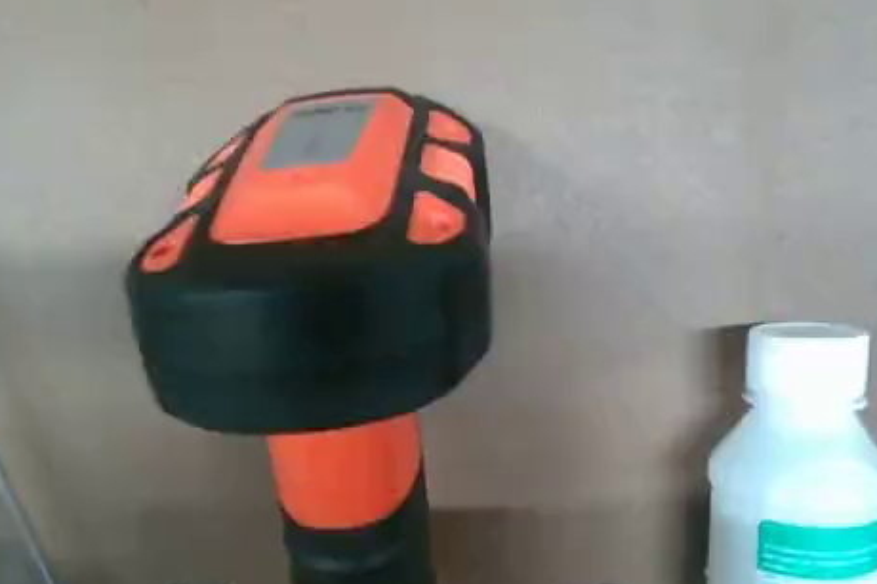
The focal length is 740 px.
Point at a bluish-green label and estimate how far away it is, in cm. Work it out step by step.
Position in the image: (807, 552)
Endpoints: (821, 526), (822, 580)
Size in the image = √((822 − 821)² + (580 − 526)²) = 54 px
True size ≈ 1.4 cm
Depth = focal length × true size / size in the image = 740 × 1.4 / 54 = 19.2 cm
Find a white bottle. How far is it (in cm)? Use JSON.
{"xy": [803, 481], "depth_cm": 18.2}
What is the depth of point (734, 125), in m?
0.200
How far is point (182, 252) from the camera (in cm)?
13.3
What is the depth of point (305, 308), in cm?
12.1
